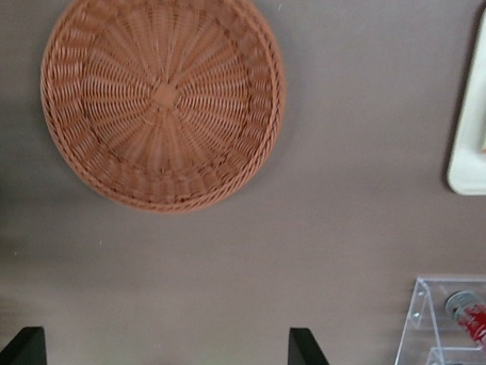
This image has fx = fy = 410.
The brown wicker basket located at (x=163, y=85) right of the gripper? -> no
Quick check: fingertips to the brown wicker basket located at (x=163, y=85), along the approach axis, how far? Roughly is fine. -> About 40 centimeters, forward only.
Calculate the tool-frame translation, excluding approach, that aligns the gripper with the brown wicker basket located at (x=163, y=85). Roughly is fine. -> It's 3 centimeters to the left and 14 centimeters up in the gripper's frame.
